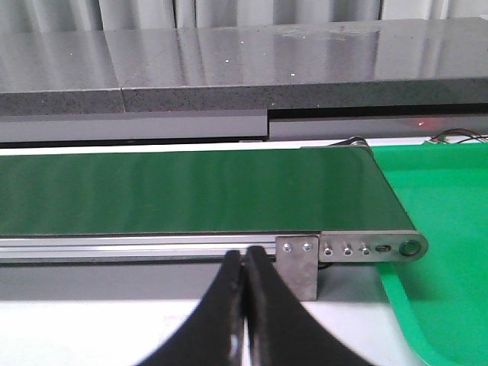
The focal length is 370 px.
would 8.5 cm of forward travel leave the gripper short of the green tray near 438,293 Yes.
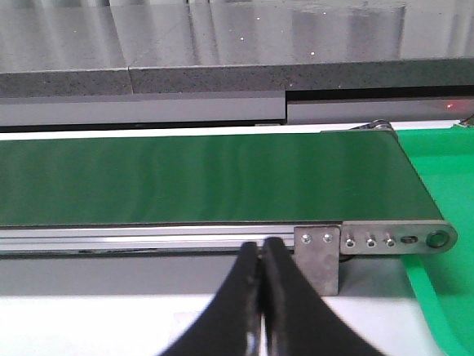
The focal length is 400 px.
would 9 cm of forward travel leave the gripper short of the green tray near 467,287 Yes.
